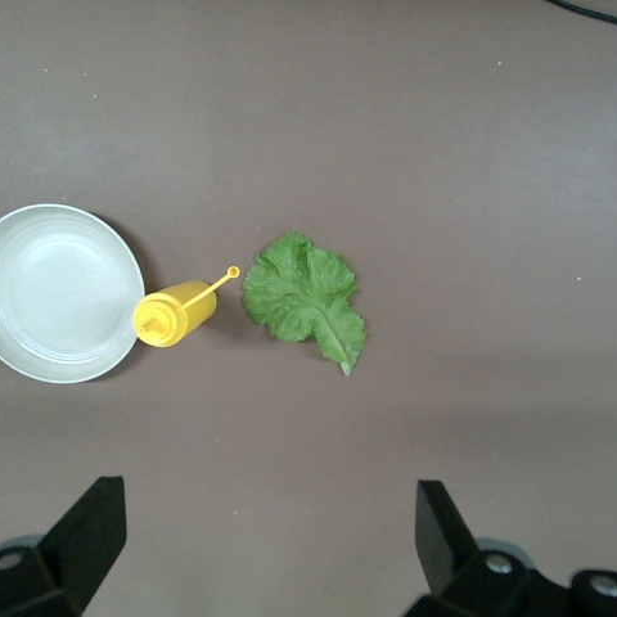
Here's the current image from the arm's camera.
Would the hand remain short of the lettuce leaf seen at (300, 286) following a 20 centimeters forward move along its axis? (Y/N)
Y
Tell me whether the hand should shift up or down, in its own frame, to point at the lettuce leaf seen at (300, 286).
up
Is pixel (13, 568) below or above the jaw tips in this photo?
below
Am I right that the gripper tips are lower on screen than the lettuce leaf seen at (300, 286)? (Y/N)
Y
